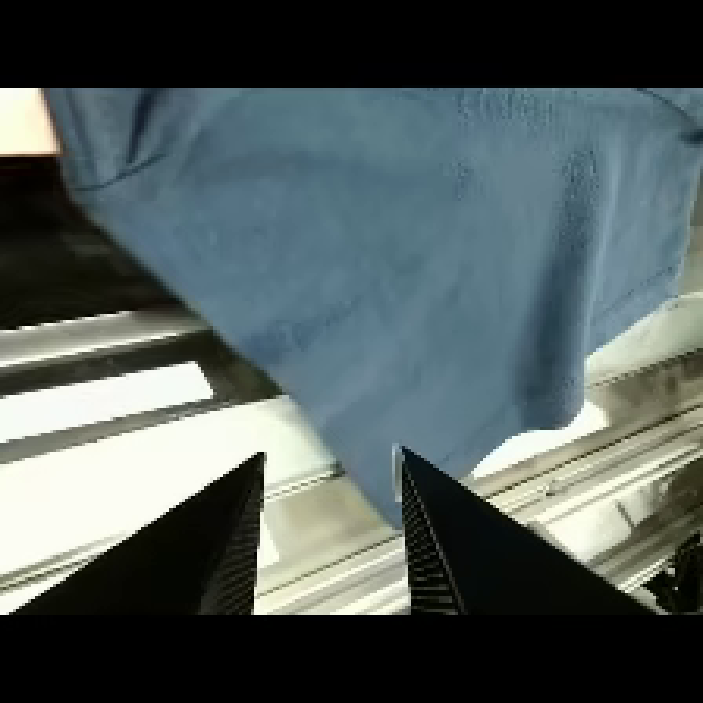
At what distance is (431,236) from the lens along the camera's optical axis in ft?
0.731

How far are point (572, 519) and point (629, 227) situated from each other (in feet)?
0.556

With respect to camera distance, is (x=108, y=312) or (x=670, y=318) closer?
(x=108, y=312)

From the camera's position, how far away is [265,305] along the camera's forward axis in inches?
7.83

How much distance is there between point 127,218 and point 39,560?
0.336 ft

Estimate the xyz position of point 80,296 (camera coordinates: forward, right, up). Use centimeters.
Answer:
(17.0, -5.6, 1.5)

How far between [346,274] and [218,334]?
1.61 inches

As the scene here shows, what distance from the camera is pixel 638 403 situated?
393 mm

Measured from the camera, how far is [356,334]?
22.6cm

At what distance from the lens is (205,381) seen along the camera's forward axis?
20.4cm

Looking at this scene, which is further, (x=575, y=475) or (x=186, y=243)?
(x=575, y=475)

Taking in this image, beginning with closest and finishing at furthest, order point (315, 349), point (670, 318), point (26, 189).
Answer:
1. point (26, 189)
2. point (315, 349)
3. point (670, 318)

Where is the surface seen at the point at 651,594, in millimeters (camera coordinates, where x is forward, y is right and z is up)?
(595, 255, -183)

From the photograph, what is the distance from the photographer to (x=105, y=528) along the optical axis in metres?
0.213

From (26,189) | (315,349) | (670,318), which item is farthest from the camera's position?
(670,318)

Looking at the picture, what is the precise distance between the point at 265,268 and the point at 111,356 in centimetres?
4.4

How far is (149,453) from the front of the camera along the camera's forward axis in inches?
8.11

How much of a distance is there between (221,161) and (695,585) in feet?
1.747

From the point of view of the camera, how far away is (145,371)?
191mm

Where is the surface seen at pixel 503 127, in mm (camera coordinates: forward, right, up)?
(216, 51, 68)

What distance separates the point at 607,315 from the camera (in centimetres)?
30.5

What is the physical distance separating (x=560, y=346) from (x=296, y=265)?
5.39 inches

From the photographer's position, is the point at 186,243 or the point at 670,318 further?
the point at 670,318
